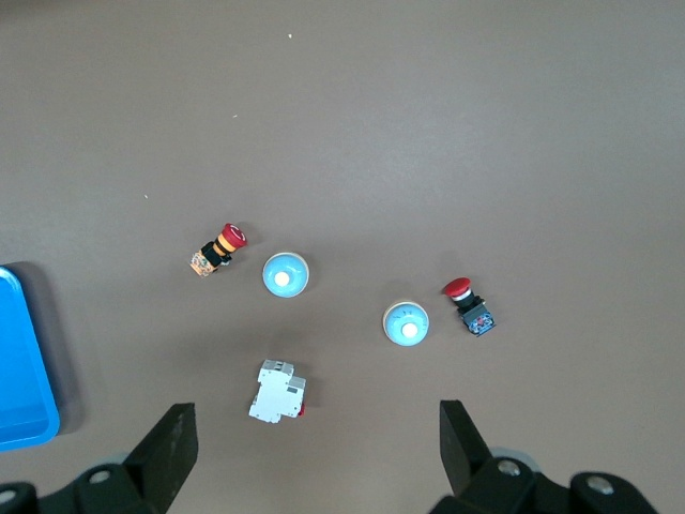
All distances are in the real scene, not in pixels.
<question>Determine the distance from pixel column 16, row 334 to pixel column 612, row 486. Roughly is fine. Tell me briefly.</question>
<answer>Best guess: 29 in.</answer>
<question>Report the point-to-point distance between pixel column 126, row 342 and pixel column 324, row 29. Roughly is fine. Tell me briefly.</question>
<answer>Straight line: 20 in.</answer>
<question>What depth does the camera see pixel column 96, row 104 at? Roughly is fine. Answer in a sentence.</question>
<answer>The depth is 22 in.</answer>
